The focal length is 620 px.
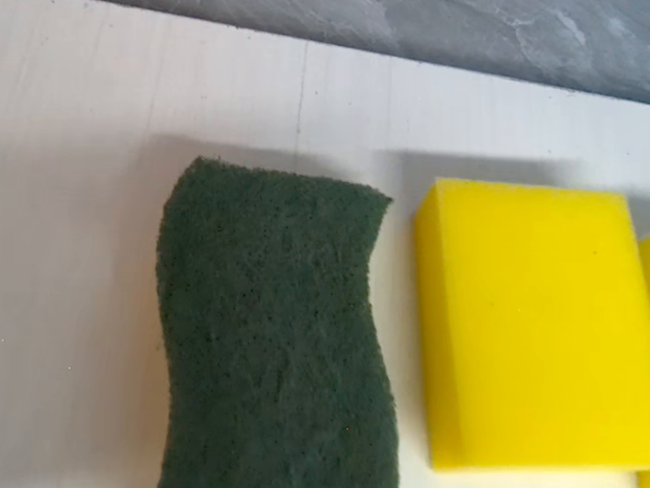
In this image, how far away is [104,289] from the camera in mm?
198

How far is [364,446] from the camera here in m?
0.175

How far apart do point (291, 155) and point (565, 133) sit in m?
0.116

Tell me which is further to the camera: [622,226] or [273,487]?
[622,226]

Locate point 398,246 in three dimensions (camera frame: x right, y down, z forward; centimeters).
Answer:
(2.6, 0.1, 22.4)

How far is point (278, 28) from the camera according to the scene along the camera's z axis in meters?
0.328

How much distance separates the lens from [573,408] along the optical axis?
188mm

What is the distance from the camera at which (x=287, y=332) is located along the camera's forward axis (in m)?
0.181

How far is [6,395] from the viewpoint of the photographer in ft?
0.596

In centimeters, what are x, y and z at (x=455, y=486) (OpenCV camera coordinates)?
(4.1, 7.1, 20.0)

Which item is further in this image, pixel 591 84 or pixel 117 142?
pixel 591 84

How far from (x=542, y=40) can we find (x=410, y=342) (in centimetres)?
23.0

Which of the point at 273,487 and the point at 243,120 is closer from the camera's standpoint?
the point at 273,487

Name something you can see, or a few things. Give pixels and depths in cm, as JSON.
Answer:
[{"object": "dark-green wavy-edged sponge", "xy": [273, 380], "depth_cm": 17.6}]

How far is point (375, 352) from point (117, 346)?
0.080m

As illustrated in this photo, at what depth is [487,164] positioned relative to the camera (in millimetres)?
244

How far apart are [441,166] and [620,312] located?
79 mm

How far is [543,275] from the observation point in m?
0.202
